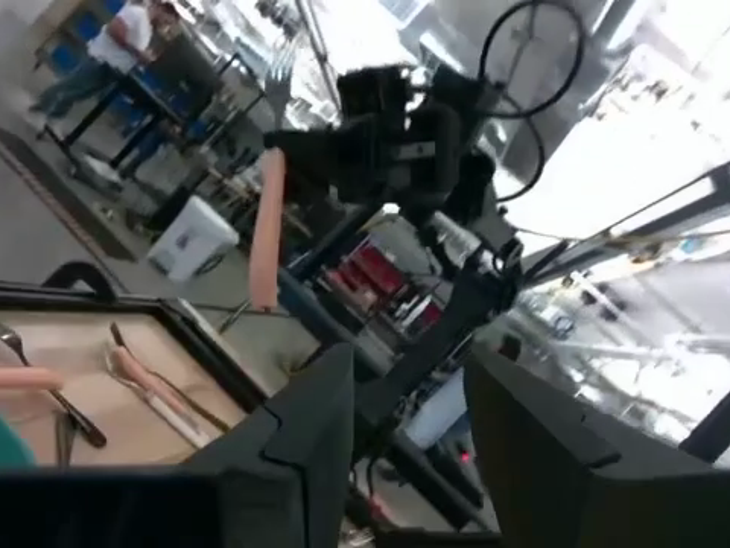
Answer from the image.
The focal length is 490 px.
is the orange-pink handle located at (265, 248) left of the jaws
yes

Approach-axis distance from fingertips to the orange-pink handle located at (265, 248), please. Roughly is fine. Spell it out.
twenty-two centimetres

